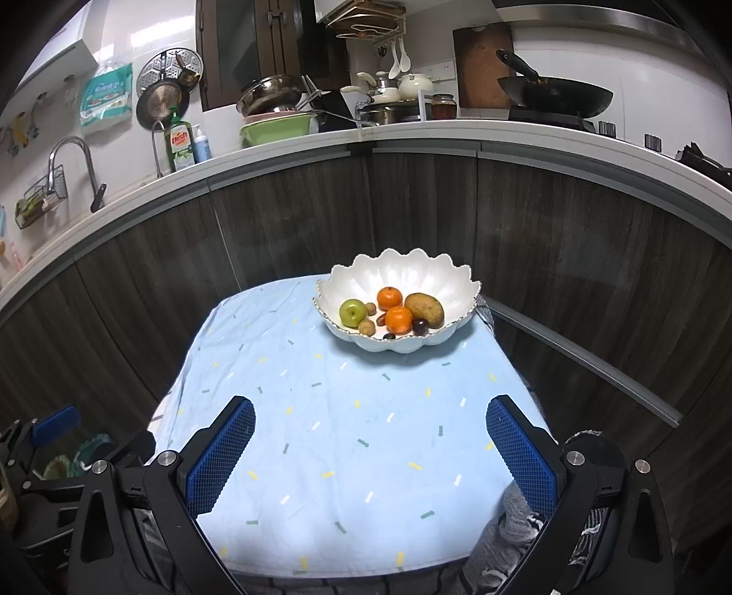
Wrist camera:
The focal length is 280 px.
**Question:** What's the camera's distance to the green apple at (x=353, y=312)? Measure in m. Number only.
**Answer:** 0.468

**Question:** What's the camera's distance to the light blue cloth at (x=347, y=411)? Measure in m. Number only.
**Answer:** 0.359

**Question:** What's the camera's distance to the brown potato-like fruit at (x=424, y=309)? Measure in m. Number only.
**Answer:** 0.459

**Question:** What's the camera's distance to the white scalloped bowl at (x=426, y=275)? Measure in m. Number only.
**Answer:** 0.564

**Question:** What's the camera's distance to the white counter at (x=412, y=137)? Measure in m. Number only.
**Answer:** 0.566

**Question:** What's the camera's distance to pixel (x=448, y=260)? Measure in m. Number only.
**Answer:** 0.538

